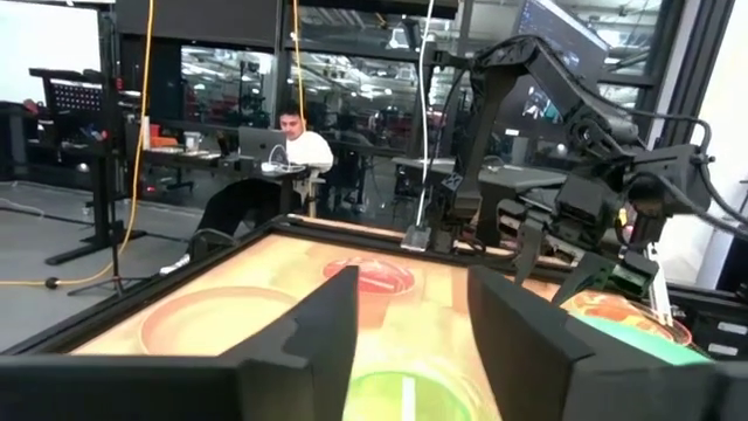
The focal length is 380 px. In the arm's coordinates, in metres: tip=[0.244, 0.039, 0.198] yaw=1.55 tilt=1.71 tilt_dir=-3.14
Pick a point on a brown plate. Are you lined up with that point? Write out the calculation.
Brown plate: pixel (212, 317)
Where the gripper would land if lowered vertically: below the picture
Gap right in the picture ≈ -0.194 m
Gap up in the picture ≈ 0.337 m
Picture right, in the arm's axes = (cos(yaw), sin(yaw)) = (cos(1.55), sin(1.55)) = (0.021, 1.000)
Picture up, in the arm's axes = (-sin(yaw), cos(yaw)) = (-1.000, 0.021)
Move = gap right × picture right + gap up × picture up = -0.194 × (0.021, 1.000) + 0.337 × (-1.000, 0.021) = (-0.341, -0.187) m
New position = tip + move = (0.244, 0.039) + (-0.341, -0.187) = (-0.097, -0.148) m
Distance to move = √((-0.341)² + (-0.187)²) = 0.389 m
Lined up (within 0.02 m)? 0.389 ≥ 0.02, so no
